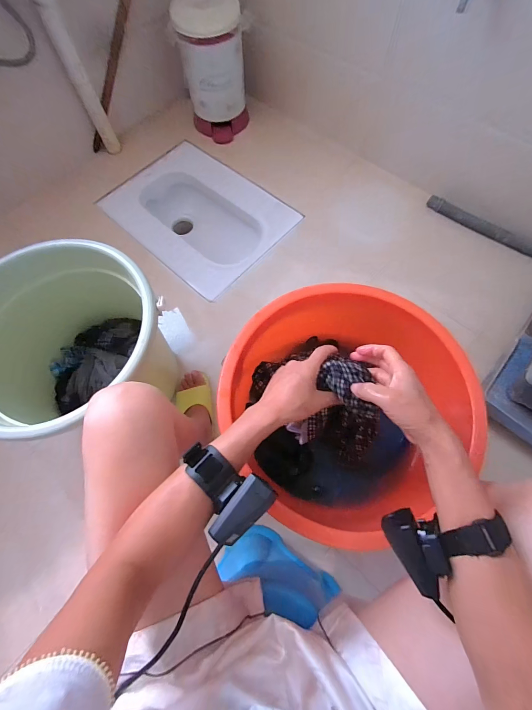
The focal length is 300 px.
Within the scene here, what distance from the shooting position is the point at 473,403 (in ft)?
1.369

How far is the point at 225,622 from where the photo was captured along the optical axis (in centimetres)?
36.2

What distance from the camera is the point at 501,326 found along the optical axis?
889mm

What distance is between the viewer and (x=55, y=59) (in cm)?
88.1

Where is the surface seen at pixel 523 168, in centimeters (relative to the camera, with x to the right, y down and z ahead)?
(76.1, -55.1, 89.4)

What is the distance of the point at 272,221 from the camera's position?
3.235ft

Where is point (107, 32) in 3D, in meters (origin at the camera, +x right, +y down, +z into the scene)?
(-0.490, -0.995, 0.936)

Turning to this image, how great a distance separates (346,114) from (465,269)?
686 millimetres

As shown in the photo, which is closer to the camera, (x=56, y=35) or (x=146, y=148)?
(x=56, y=35)

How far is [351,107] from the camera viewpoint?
3.449 feet

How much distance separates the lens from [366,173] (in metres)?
1.113

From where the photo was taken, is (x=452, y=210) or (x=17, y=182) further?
(x=17, y=182)

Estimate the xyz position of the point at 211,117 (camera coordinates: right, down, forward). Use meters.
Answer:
(-0.195, -0.854, 1.090)

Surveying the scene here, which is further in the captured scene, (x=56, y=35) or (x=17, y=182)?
(x=17, y=182)

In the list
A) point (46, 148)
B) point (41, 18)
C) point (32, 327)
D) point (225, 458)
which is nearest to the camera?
point (225, 458)

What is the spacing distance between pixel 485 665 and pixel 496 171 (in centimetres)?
121.8

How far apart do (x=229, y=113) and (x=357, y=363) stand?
1.163m

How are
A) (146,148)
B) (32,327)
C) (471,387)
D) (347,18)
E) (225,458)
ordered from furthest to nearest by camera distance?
(146,148)
(347,18)
(32,327)
(471,387)
(225,458)

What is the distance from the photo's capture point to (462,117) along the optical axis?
0.934m

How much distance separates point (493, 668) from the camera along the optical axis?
238mm

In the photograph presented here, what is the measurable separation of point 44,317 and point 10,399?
187 millimetres

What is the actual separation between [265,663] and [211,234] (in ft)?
3.876

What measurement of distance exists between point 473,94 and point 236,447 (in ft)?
3.945
